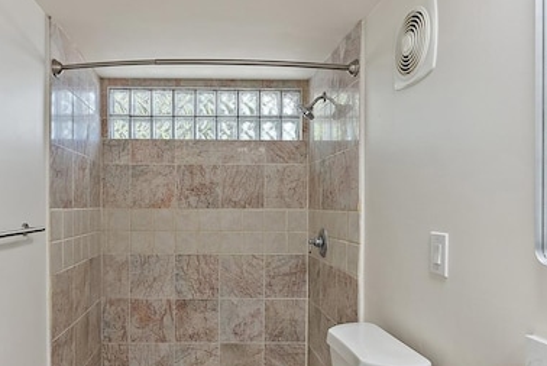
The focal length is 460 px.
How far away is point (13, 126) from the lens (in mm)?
1567

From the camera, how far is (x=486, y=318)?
1.25 meters

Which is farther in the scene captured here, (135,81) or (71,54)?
(135,81)

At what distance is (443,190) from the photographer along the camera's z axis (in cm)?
147

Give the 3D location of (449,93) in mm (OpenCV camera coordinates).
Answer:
(505, -259, 1452)

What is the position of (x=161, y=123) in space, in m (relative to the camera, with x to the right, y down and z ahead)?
(-0.78, -0.41, 3.09)

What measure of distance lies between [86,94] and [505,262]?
7.53ft

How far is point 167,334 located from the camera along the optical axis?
2973 millimetres

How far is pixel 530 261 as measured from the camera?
3.65 ft

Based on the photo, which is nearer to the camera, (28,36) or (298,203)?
(28,36)

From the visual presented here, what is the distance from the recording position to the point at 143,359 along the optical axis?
9.60 feet

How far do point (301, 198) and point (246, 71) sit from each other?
921 mm

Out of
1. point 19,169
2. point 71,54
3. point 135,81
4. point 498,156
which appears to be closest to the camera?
point 498,156

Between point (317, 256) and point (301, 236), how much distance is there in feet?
1.00

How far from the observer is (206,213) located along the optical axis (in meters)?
3.06

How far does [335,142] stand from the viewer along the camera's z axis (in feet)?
8.26

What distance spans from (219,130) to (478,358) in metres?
2.26

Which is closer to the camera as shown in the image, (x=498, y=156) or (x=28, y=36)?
(x=498, y=156)

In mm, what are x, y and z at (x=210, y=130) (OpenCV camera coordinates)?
(-445, -356, 3146)

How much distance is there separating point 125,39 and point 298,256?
1.77m

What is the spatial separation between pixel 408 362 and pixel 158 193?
2049mm

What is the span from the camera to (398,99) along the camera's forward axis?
1.80 m

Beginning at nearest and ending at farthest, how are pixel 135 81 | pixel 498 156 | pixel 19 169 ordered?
1. pixel 498 156
2. pixel 19 169
3. pixel 135 81
